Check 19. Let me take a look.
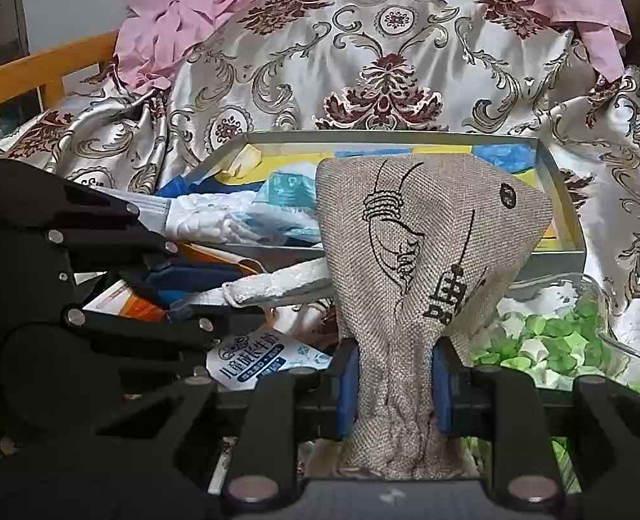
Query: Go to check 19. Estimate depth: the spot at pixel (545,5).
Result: approximately 66.7 cm
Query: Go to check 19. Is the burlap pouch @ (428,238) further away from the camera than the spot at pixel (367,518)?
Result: yes
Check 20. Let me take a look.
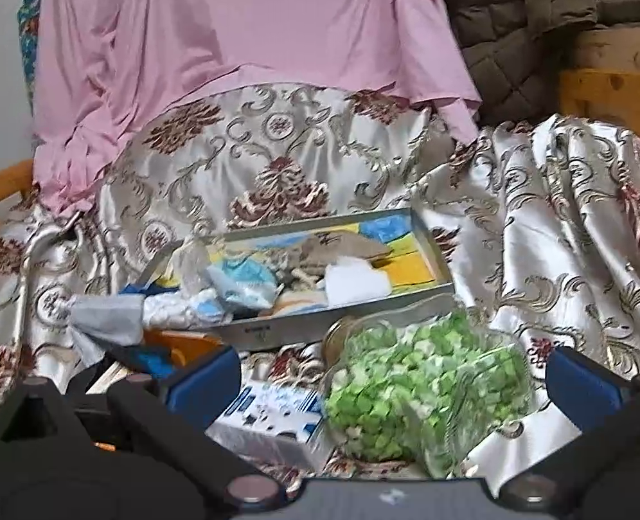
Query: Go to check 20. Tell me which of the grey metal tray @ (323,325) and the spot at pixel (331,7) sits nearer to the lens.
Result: the grey metal tray @ (323,325)
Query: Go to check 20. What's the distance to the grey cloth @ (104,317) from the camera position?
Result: approximately 38.5 cm
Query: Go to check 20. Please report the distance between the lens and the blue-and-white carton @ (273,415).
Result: approximately 32.8 cm
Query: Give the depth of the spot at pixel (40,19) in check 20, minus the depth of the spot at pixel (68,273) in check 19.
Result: 85.3 cm
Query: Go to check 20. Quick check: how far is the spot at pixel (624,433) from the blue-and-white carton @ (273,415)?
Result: approximately 29.1 cm
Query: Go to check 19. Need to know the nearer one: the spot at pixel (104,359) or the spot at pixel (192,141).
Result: the spot at pixel (104,359)
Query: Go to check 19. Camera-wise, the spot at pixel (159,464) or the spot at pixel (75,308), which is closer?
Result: the spot at pixel (159,464)
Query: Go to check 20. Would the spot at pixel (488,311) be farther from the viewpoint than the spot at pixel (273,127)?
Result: no
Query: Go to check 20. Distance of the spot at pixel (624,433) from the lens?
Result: approximately 6.1 cm
